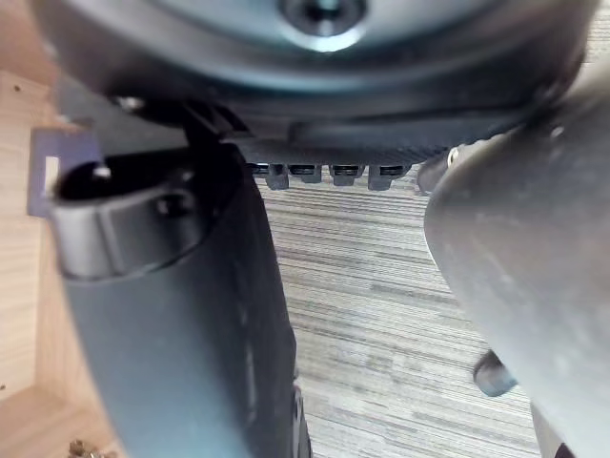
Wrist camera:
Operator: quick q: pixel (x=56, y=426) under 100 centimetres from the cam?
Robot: Yes.
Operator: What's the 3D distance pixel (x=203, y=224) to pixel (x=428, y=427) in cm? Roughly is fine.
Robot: Around 72 centimetres.
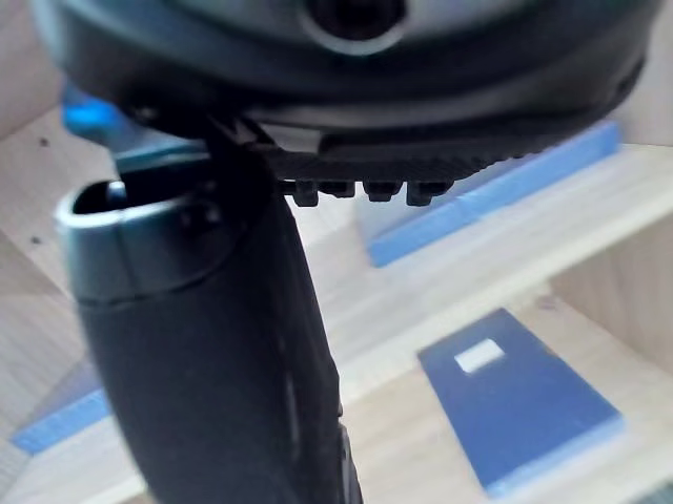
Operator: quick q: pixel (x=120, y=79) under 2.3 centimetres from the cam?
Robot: No.
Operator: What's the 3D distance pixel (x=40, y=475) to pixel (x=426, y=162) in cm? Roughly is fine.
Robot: Around 50 centimetres.
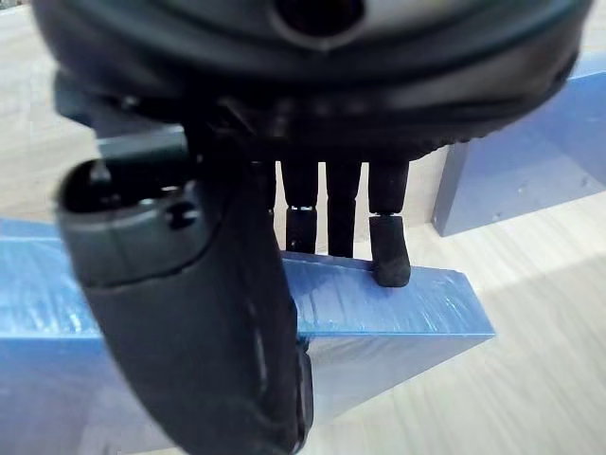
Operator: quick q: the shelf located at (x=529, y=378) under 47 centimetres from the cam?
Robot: Yes.
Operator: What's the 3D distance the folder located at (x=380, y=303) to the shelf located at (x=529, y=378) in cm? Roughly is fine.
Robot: Around 32 centimetres.
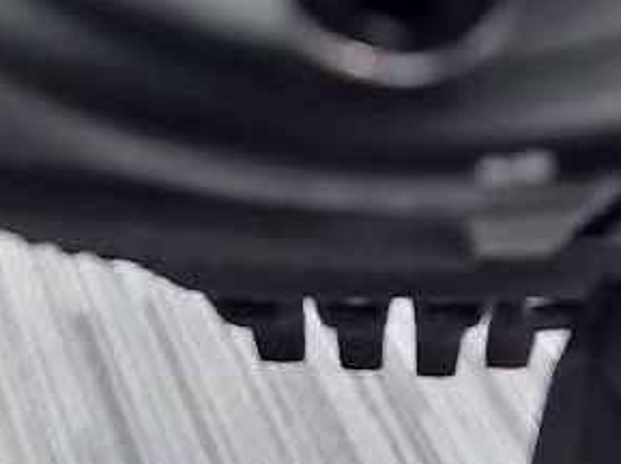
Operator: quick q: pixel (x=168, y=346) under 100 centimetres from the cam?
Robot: Yes.
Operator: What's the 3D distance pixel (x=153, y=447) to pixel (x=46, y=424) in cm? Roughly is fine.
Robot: Around 10 centimetres.
